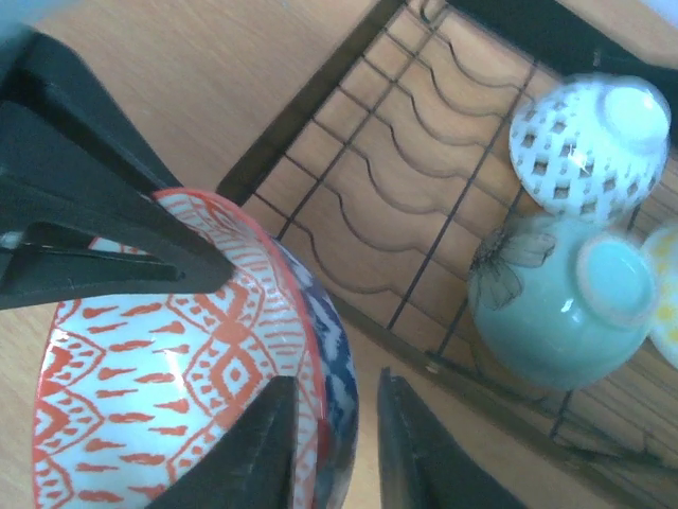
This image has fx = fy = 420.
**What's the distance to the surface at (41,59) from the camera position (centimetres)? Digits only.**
9.9

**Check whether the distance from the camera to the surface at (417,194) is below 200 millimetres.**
No.

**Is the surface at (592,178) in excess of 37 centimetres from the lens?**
No.

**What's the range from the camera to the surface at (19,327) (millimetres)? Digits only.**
251

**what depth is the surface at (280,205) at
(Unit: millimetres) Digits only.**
301

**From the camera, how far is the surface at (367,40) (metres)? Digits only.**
0.313

